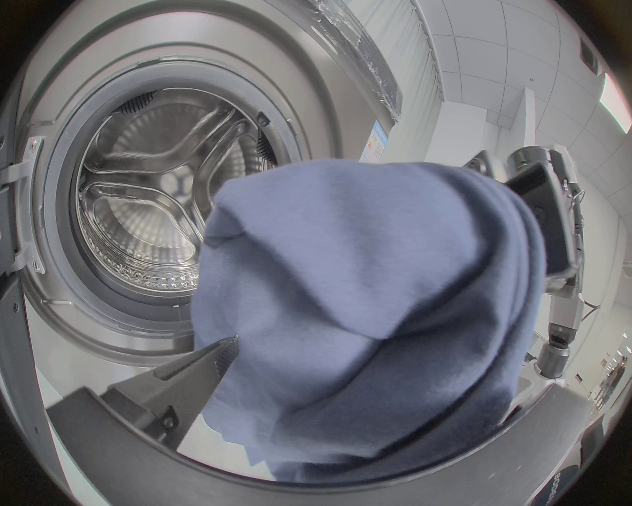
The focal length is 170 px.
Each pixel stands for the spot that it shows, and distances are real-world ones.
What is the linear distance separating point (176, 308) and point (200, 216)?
10.80 inches

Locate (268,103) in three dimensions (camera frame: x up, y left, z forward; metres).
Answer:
(0.156, 0.050, 0.142)

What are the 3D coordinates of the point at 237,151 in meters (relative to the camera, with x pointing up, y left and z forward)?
(0.272, 0.211, 0.399)

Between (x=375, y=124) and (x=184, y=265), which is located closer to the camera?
(x=375, y=124)

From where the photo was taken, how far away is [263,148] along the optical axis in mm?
216

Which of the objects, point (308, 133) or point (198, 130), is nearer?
point (308, 133)

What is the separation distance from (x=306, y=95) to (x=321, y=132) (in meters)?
0.06

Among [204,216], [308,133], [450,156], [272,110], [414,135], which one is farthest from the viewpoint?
[450,156]

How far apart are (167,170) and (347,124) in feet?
1.31

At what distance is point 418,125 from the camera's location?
1.48 m

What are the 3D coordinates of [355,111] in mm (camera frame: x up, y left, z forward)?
(217, -61, 214)

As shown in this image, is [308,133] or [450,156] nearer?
[308,133]

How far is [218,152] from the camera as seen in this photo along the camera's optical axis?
352 millimetres

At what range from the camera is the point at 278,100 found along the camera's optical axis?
0.15 meters

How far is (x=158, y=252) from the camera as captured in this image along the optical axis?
0.34 meters

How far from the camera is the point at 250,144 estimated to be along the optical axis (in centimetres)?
41.4

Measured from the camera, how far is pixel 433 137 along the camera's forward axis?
6.177 ft

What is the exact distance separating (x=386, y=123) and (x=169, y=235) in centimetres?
56.9

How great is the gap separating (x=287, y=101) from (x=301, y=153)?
0.219ft

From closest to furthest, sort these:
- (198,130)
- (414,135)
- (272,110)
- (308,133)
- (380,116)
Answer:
(272,110), (308,133), (380,116), (198,130), (414,135)

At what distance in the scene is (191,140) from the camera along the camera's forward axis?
29.8cm

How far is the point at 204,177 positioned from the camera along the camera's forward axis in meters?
0.36

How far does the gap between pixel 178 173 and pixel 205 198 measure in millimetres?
94
